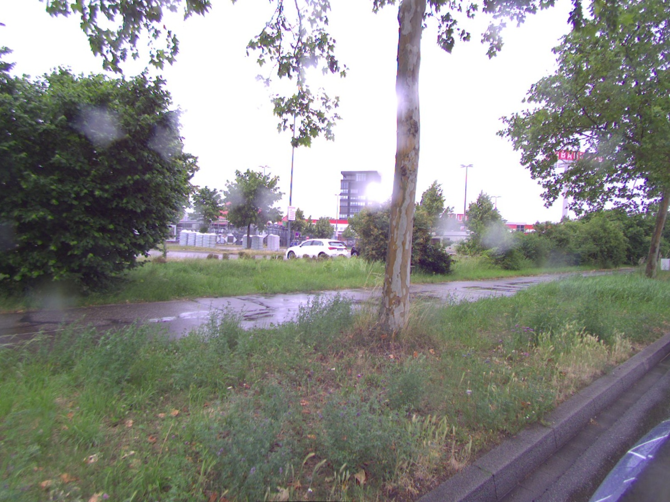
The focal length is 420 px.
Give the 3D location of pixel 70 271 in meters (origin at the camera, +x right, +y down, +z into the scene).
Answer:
(-5.41, 0.41, 8.15)

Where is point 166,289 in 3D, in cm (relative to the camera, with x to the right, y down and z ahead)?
(-391, 86, 941)

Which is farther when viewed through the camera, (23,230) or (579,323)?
(23,230)

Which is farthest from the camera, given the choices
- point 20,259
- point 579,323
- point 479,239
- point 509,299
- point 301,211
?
point 301,211

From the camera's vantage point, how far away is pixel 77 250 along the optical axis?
7.62m

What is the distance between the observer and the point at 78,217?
24.8 feet

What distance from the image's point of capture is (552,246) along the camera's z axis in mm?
28858

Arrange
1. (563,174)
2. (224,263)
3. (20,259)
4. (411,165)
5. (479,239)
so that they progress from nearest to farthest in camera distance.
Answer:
1. (411,165)
2. (20,259)
3. (224,263)
4. (563,174)
5. (479,239)

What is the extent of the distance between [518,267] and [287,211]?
19.8 meters

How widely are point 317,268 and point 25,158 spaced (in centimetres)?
1014

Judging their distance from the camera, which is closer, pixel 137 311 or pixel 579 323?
pixel 579 323

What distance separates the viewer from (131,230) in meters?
10.0

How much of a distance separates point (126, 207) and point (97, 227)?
140 cm

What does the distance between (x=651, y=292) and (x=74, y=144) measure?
46.6ft

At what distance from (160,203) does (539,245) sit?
963 inches

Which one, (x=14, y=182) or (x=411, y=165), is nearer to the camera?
(x=411, y=165)

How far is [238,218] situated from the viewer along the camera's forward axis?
3629cm

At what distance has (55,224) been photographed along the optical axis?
8.22 m

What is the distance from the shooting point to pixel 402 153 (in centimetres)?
505

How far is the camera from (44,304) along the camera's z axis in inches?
297

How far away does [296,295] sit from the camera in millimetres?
11058

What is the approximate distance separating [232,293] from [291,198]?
2684 cm

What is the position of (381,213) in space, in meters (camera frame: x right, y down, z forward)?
(1.97, -1.58, 18.17)
